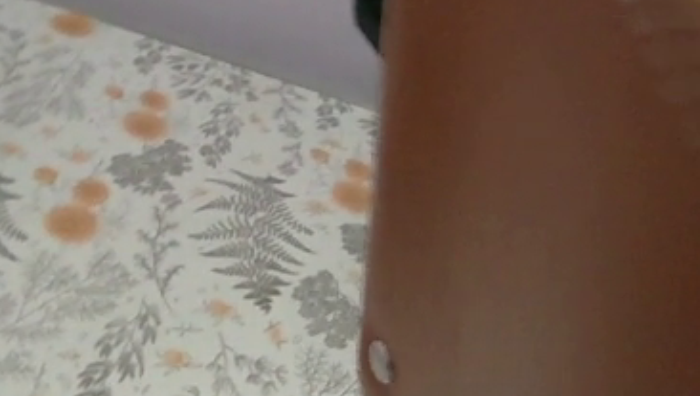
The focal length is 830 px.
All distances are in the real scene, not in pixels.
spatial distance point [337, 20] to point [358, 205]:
25cm
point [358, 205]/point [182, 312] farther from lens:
point [358, 205]
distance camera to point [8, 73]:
72cm
